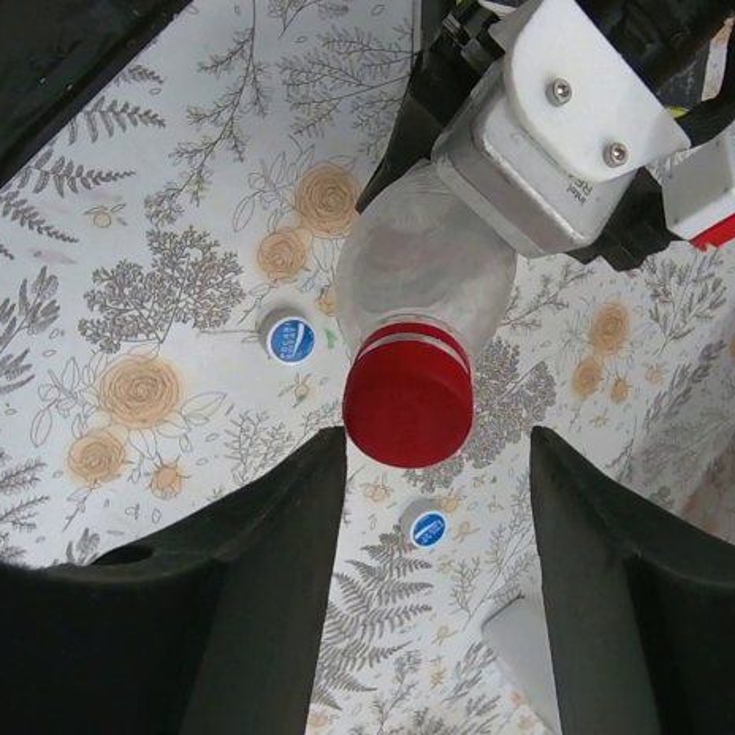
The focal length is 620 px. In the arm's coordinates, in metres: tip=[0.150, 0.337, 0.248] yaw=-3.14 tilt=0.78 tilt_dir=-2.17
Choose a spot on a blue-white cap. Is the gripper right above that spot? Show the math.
Blue-white cap: pixel (289, 335)
Going straight down, the gripper lands at: (436, 441)
Offset right in the picture: about 0.024 m (measured in the arm's xy plane; from this camera angle, the point appears left of the landing spot)
Offset up in the picture: about -0.017 m (measured in the arm's xy plane; from this camera angle, the point appears above the landing spot)
Picture right, in the arm's axes = (cos(yaw), sin(yaw)) = (cos(-3.14), sin(-3.14)) = (-1.000, -0.002)
Picture up, in the arm's axes = (-sin(yaw), cos(yaw)) = (0.002, -1.000)
Move = offset right * picture right + offset up * picture up = 0.024 * (-1.000, -0.002) + (-0.017) * (0.002, -1.000) = (-0.024, 0.017) m
New position = tip + move = (0.150, 0.337) + (-0.024, 0.017) = (0.126, 0.354) m
Distance to move = sqrt((-0.024)^2 + 0.017^2) = 0.029 m
Lined up (within 0.02 m)? 0.029 >= 0.02, so no
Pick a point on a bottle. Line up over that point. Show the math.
Bottle: pixel (426, 274)
Going straight down, the gripper lands at: (436, 441)
Offset right in the picture: about 0.016 m
Offset up in the picture: about 0.035 m
Picture right, in the arm's axes = (cos(yaw), sin(yaw)) = (cos(-3.14), sin(-3.14)) = (-1.000, -0.002)
Picture up, in the arm's axes = (-sin(yaw), cos(yaw)) = (0.002, -1.000)
Move = offset right * picture right + offset up * picture up = 0.016 * (-1.000, -0.002) + 0.035 * (0.002, -1.000) = (-0.016, -0.035) m
New position = tip + move = (0.150, 0.337) + (-0.016, -0.035) = (0.134, 0.302) m
Distance to move = sqrt((-0.016)^2 + (-0.035)^2) = 0.038 m
Already lined up (within 0.02 m)? 0.038 >= 0.02, so no
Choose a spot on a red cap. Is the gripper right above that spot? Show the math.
Red cap: pixel (407, 395)
Going straight down, the gripper lands at: (436, 441)
Offset right in the picture: about -0.008 m
Offset up in the picture: about 0.013 m
Picture right, in the arm's axes = (cos(yaw), sin(yaw)) = (cos(-3.14), sin(-3.14)) = (-1.000, -0.002)
Picture up, in the arm's axes = (-sin(yaw), cos(yaw)) = (0.002, -1.000)
Move = offset right * picture right + offset up * picture up = -0.008 * (-1.000, -0.002) + 0.013 * (0.002, -1.000) = (0.008, -0.013) m
New position = tip + move = (0.150, 0.337) + (0.008, -0.013) = (0.158, 0.324) m
Distance to move = sqrt(0.008^2 + (-0.013)^2) = 0.015 m
Lined up (within 0.02 m)? 0.015 < 0.02, so yes
